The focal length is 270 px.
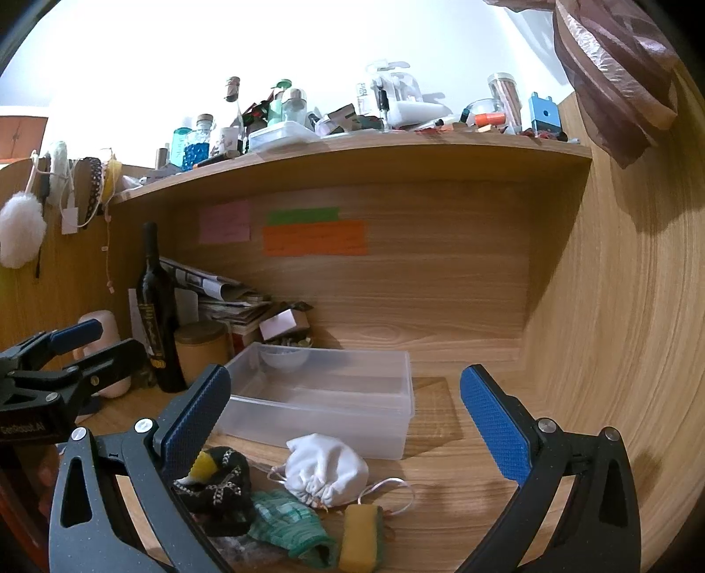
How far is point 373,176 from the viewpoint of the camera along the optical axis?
393 mm

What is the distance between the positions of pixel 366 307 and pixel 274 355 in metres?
0.194

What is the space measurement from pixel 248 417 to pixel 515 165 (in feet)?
1.522

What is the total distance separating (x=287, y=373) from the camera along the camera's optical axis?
1.437ft

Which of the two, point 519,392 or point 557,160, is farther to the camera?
point 519,392

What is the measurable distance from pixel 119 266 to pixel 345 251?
1.523 ft

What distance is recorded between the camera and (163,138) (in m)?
0.559

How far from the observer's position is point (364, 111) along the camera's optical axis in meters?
0.398

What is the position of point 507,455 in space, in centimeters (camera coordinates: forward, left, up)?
(6.3, -5.1, -5.1)

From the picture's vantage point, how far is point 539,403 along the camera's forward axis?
32.2 centimetres

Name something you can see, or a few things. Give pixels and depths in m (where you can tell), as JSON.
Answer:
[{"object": "clear plastic bin", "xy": [326, 396]}, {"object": "yellow pompom", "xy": [203, 466], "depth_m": 0.189}, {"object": "yellow sponge", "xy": [358, 535]}, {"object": "white drawstring pouch", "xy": [326, 469], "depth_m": 0.214}]

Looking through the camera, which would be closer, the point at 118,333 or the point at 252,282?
the point at 118,333

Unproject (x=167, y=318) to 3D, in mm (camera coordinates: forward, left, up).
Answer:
(377, 295, -41)

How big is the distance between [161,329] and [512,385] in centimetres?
59.9

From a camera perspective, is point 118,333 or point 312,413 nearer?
point 312,413

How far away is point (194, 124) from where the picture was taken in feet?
1.110

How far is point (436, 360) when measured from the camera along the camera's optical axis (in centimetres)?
50.4

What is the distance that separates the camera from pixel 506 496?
18.6 centimetres
